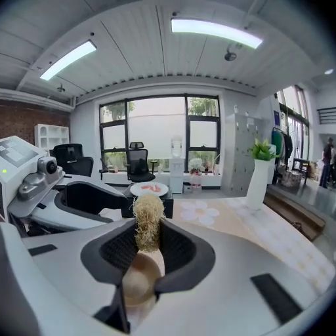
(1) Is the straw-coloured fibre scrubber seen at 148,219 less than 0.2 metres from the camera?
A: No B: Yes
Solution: B
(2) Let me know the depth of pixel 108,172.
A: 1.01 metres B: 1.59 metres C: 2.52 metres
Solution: C
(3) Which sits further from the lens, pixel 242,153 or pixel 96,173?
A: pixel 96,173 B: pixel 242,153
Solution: A
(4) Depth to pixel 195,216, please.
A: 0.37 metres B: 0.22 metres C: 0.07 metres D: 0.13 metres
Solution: A
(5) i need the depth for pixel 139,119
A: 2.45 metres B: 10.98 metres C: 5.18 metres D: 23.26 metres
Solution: A
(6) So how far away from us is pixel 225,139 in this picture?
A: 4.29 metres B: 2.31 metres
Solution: B
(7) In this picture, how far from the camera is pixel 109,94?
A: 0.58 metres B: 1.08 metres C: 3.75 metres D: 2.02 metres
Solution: D
